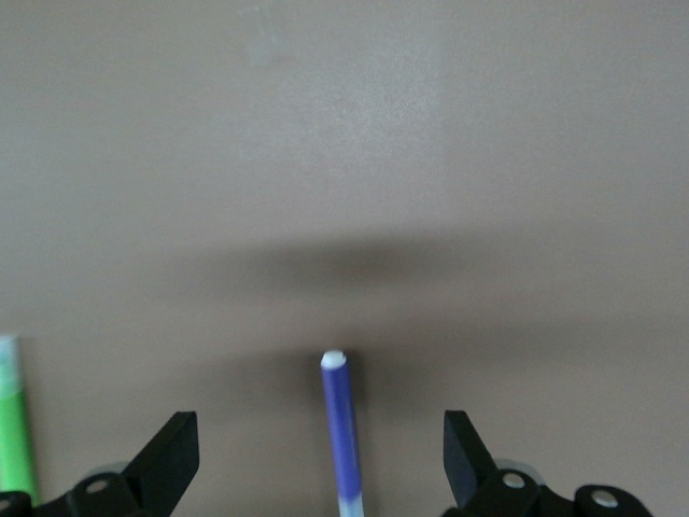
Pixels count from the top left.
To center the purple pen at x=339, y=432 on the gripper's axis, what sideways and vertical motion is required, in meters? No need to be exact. Right by 0.01 m, down by 0.05 m.
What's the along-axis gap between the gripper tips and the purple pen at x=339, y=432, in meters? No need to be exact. About 0.08 m.
